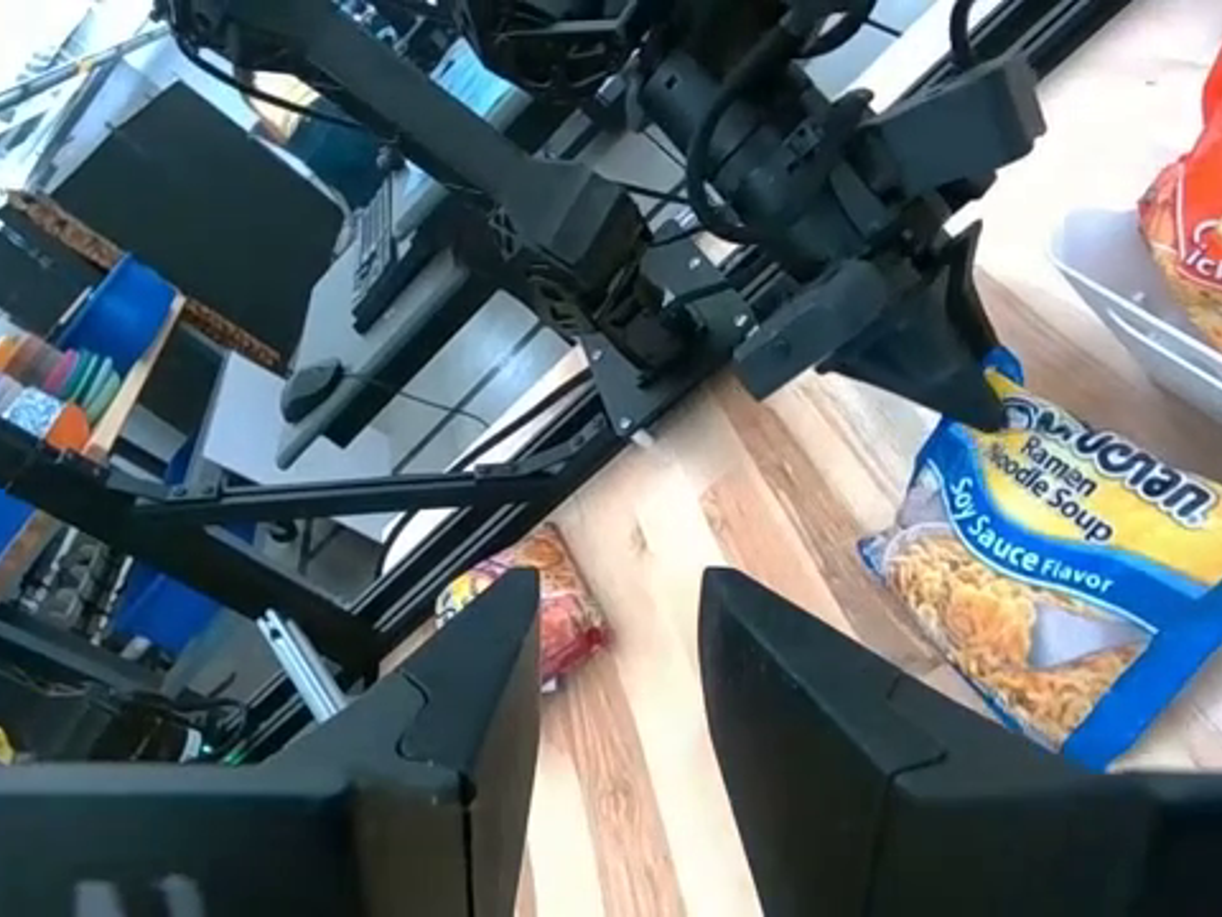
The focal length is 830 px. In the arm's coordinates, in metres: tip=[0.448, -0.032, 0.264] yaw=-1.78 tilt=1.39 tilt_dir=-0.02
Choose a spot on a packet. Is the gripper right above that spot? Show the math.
Packet: at (1075, 561)
Where the gripper would land: below the picture
Gap right in the picture ≈ 0.042 m
Gap up in the picture ≈ 0.138 m
Picture right, in the arm's axes = (cos(yaw), sin(yaw)) = (cos(-1.78), sin(-1.78)) = (-0.208, -0.978)
Picture up, in the arm's axes = (-sin(yaw), cos(yaw)) = (0.978, -0.208)
Move = gap right × picture right + gap up × picture up = 0.042 × (-0.208, -0.978) + 0.138 × (0.978, -0.208) = (0.126, -0.070) m
Goal = tip + move = (0.448, -0.032) + (0.126, -0.070) = (0.574, -0.102) m
Length of the move = √(0.126² + (-0.070)²) = 0.144 m
Lined up (within 0.02 m)? 0.144 ≥ 0.02, so no
